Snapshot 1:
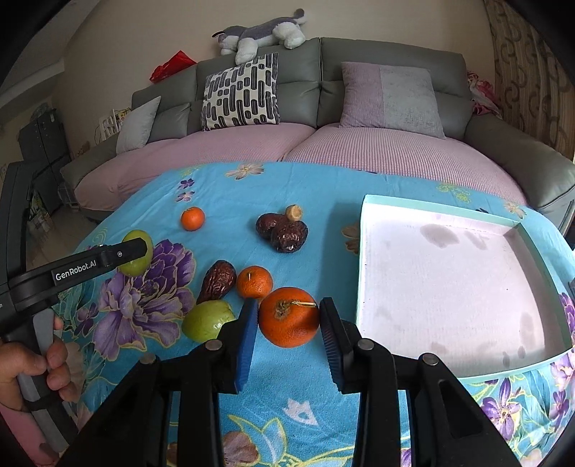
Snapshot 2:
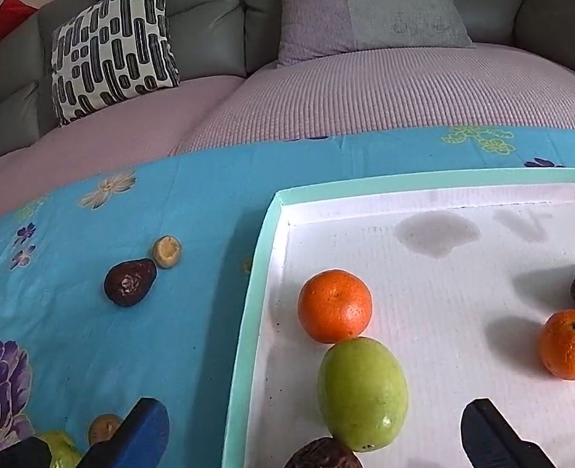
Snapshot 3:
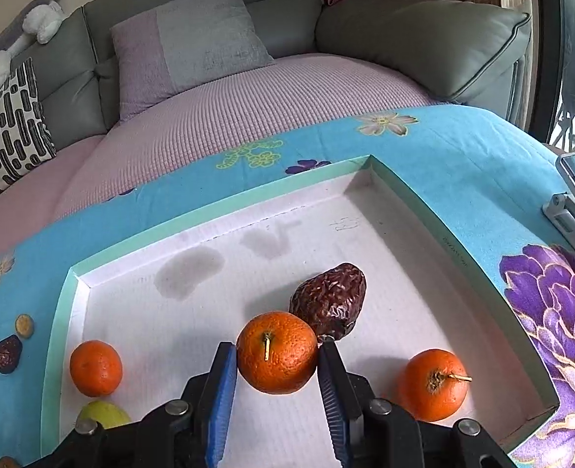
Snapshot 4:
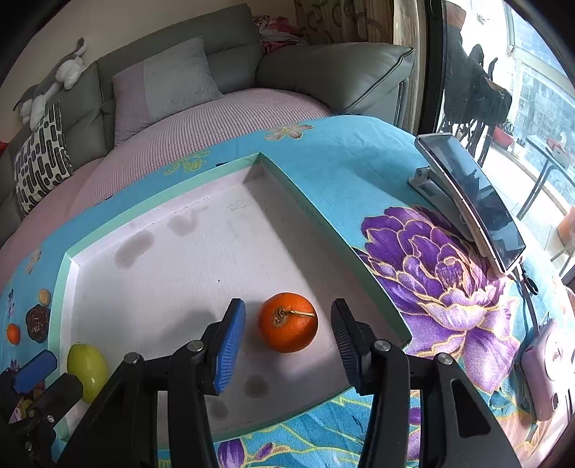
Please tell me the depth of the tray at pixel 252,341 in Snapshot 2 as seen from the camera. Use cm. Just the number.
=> 18.3
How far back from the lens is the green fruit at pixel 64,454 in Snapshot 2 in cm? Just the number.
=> 15.3
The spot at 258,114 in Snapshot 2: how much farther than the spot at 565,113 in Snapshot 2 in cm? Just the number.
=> 14.4
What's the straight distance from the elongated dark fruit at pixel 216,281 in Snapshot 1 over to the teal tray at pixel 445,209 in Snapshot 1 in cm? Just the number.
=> 30.6
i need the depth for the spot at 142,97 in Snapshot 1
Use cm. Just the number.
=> 117.1
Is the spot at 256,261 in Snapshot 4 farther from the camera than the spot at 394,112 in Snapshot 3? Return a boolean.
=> false
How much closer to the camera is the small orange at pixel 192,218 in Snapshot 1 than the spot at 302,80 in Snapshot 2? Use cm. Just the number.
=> 30.2
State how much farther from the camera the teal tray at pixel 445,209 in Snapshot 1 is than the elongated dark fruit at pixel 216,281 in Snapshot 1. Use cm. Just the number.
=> 4.4
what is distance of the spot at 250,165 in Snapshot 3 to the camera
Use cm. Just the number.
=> 32.7
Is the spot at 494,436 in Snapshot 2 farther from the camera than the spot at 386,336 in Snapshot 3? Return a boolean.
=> false
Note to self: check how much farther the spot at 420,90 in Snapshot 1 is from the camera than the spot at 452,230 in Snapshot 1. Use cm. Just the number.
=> 31.5
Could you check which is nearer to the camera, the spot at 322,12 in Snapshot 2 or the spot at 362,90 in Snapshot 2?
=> spot at 362,90 in Snapshot 2
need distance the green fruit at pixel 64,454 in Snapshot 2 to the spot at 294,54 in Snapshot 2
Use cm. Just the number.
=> 77.0
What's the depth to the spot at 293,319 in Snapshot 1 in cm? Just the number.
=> 11.0
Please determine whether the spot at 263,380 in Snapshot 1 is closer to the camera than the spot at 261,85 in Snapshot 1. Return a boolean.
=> true
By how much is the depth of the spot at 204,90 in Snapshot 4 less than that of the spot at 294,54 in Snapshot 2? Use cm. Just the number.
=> 18.9
